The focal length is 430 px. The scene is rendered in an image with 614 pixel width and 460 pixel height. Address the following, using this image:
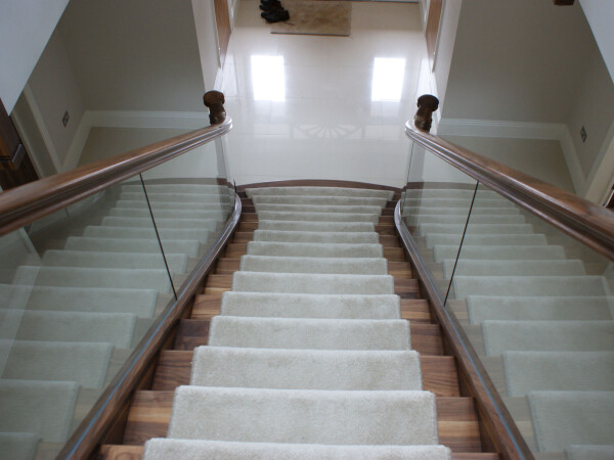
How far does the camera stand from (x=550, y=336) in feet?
3.88

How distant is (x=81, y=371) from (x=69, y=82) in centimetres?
464

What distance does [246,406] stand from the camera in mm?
1381

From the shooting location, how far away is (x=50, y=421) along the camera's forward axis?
109cm

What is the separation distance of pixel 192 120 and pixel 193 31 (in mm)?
1049

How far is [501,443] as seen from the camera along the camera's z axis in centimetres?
128

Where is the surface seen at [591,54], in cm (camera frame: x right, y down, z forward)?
(304, -187, 459)

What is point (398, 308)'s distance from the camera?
6.66 ft

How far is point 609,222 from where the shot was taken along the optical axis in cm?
85

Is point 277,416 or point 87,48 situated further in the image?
point 87,48

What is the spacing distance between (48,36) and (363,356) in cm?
283

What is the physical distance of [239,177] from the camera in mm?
4488

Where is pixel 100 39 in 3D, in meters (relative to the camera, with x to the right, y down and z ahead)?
(-2.23, -2.07, 4.66)

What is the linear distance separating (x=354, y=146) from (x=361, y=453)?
408 centimetres

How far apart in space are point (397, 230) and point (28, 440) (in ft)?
8.38

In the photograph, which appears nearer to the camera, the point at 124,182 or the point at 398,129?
the point at 124,182

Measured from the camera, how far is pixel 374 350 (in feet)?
5.63

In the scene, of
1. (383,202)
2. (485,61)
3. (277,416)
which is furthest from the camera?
(485,61)

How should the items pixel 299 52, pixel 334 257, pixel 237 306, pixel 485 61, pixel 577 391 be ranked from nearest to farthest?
1. pixel 577 391
2. pixel 237 306
3. pixel 334 257
4. pixel 485 61
5. pixel 299 52

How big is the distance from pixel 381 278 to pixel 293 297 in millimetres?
519

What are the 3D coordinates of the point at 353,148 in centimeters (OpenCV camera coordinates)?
(53, -93, 491)

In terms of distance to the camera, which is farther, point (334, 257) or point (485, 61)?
point (485, 61)

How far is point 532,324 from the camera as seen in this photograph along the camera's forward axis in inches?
49.4
